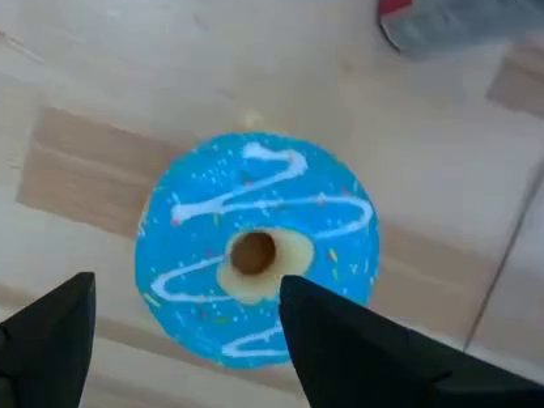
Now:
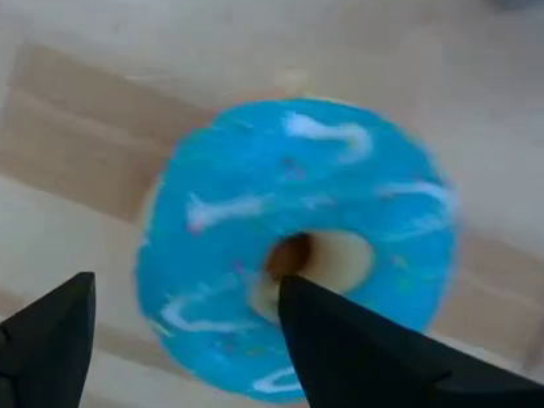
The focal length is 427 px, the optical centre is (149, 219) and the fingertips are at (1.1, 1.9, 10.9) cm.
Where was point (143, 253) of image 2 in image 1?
[139, 244]
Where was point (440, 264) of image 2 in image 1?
[360, 258]
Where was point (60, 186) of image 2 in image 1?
[74, 212]
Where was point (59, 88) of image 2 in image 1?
[68, 138]
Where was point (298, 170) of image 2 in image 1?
[253, 183]
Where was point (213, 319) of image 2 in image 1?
[189, 292]
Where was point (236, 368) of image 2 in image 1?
[207, 333]
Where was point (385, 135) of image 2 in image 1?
[316, 157]
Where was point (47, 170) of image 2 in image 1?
[63, 200]
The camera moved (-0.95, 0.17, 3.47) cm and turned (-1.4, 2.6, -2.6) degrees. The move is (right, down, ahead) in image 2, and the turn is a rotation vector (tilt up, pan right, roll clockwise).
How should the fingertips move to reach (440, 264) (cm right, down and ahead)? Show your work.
In image 1: (360, 258)
Lens distortion: small
With the camera's turn undone = (360, 258) rotated by (1.4, -2.6, 2.6) degrees = (334, 256)
Parallax in x = 334 - 440 = -106 px
Pixels from centre = 334 - 149 = 185 px
Depth = (focal length * move right - pixels from centre * move ahead) / parallax = (427 * (-0.95) - 185 * 3.47) / (-106) = (-405.65 - 641.95) / (-106) = -1047.6 / (-106) = 9.9 cm
Right of the camera = (x - centre x) * depth / focal length = (440 - 149) * 9.9 / 427 = 6.7 cm
Down from the camera = (y - centre y) * depth / focal length = (264 - 219) * 9.9 / 427 = 1.0 cm
From the fingertips = (right, down, depth) - fingertips = (6.7, 1.0, 9.9) - (1.1, 1.9, 10.9) = (5.6, -0.9, -1.0) cm
Between the fingers? no
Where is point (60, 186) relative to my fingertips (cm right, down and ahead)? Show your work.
In image 1: (74, 212)
Lens distortion: small
With the camera's turn undone = (74, 212) rotated by (1.4, -2.6, 2.6) degrees = (54, 198)
Parallax in y = 198 - 186 = 12 px
Pixels from centre = 198 - 219 = -21 px
Depth = (focal length * move down - pixels from centre * move ahead) / parallax = (427 * 0.17 - (-21) * 3.47) / 12 = (72.59 - (-72.87)) / 12 = 145.46 / 12 = 12.1 cm
Right of the camera = (x - centre x) * depth / focal length = (60 - 149) * 12.1 / 427 = -2.5 cm
Down from the camera = (y - centre y) * depth / focal length = (186 - 219) * 12.1 / 427 = -0.9 cm
From the fingertips = (right, down, depth) - fingertips = (-2.5, -0.9, 12.1) - (1.1, 1.9, 10.9) = (-3.6, -2.8, 1.2) cm
Between the fingers? no
